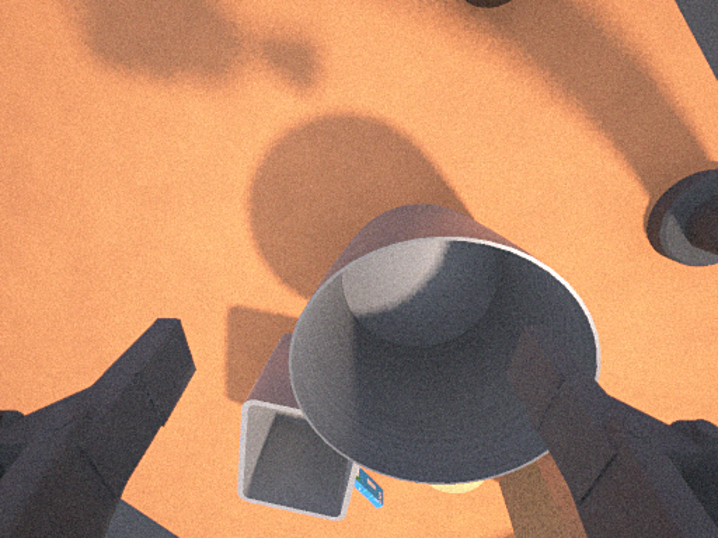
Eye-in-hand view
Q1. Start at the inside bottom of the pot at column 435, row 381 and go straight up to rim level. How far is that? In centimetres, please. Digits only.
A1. 16.0

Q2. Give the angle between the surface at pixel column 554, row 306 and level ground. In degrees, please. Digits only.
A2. 87

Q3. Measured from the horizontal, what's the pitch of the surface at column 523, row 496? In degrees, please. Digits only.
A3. 90

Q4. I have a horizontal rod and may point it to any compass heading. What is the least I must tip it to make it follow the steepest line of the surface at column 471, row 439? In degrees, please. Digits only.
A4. 87

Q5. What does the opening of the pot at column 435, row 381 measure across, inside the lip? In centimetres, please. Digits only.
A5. 19.3

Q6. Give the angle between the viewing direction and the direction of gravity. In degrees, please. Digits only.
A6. 22

